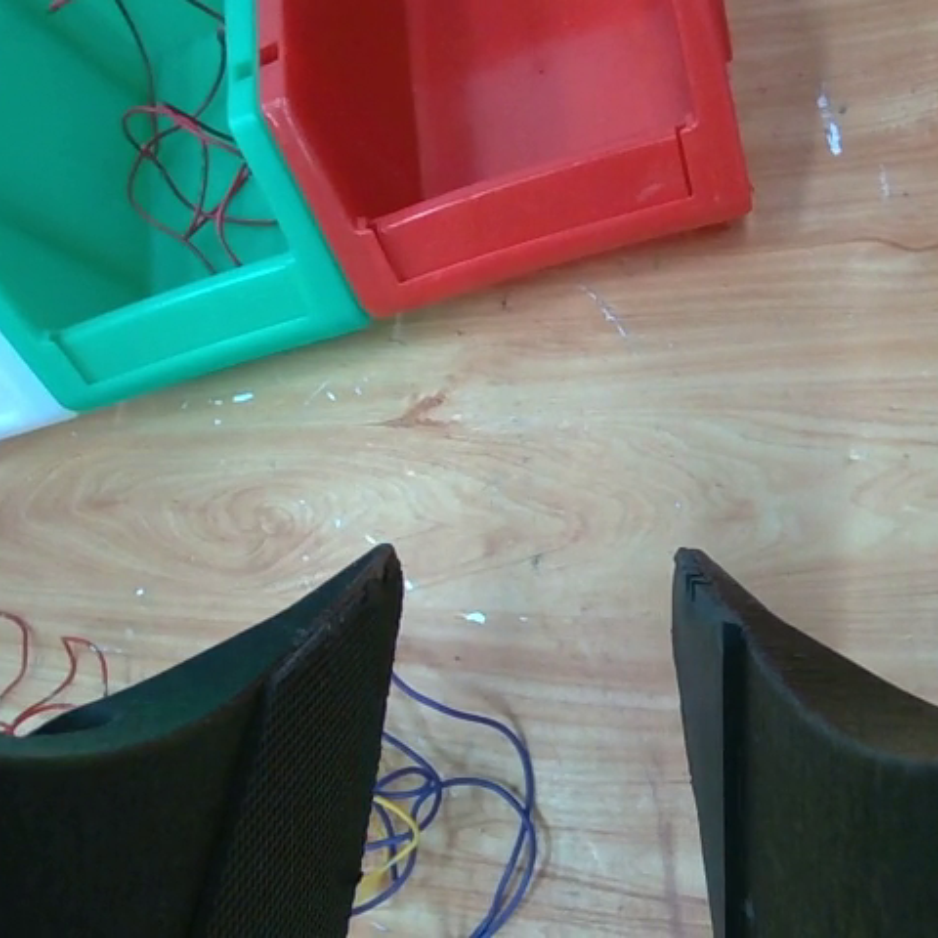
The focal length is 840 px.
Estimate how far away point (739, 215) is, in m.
0.233
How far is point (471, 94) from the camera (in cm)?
30.1
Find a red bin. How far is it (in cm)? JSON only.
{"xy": [509, 137], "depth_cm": 29.1}
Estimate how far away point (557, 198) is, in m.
0.233
